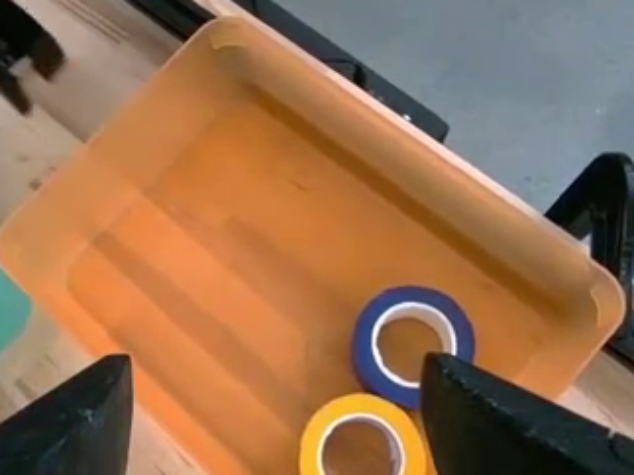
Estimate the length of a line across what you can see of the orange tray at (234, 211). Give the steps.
True span ≈ 21.0 cm
Edges: (173, 438), (450, 154)
Span in the image = √((450 - 173)² + (438 - 154)²) = 397 px
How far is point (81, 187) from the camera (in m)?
0.351
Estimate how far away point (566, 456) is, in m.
0.069
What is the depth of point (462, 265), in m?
0.355
